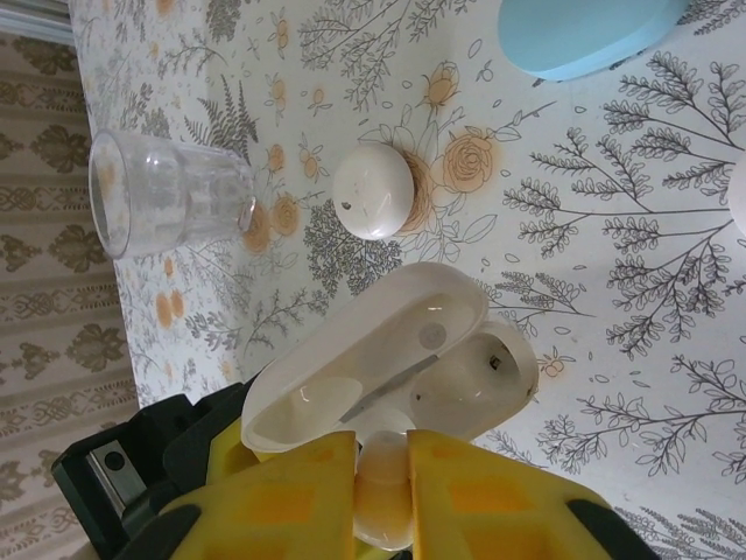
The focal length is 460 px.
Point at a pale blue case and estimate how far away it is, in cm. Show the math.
Position in the image: (583, 35)
Opposite edges: (499, 40), (660, 40)
Apparent span = 660 - 499 = 161 px
Real span ≈ 5.2 cm
Depth = focal length * real span / apparent span = 460 * 5.2 / 161 = 14.9 cm
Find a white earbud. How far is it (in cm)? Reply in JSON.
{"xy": [385, 496], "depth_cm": 8.7}
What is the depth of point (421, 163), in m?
0.23
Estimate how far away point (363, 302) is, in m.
0.09
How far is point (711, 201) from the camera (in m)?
0.15
